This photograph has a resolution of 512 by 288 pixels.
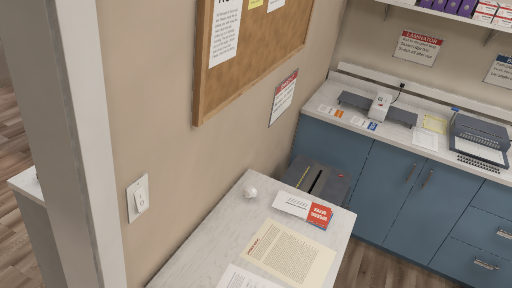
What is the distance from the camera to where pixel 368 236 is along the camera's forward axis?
7.776ft

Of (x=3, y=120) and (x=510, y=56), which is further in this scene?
(x=3, y=120)

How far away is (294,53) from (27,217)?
127.9 cm

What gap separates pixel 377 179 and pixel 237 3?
157.1 cm

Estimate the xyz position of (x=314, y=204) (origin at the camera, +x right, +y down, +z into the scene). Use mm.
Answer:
(237, 245, 1414)

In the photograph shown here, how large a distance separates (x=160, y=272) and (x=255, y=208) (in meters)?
0.43

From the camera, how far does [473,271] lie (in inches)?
84.33

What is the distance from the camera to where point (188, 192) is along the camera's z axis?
1106 mm

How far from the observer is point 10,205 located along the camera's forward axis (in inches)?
91.46

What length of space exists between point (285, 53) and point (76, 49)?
1.02 metres

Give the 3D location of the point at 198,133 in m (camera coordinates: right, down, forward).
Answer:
(-0.168, -0.031, 1.021)

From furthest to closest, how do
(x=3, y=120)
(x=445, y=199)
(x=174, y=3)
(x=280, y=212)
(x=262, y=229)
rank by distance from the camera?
(x=3, y=120)
(x=445, y=199)
(x=280, y=212)
(x=262, y=229)
(x=174, y=3)

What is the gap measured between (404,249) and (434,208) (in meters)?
0.40

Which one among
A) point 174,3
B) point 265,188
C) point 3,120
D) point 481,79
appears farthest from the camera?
point 3,120

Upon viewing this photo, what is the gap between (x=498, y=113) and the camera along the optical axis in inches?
84.74

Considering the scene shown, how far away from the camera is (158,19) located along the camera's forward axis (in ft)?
2.25

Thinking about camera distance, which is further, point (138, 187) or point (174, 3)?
point (138, 187)

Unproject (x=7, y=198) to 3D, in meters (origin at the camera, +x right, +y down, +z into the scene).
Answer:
(-1.688, 0.370, 2.367)

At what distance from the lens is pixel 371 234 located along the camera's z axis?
7.714ft

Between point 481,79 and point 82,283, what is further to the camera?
point 481,79

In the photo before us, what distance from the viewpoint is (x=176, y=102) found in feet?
2.80

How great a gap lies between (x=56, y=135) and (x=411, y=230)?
214.9cm

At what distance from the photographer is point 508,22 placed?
1.72 metres
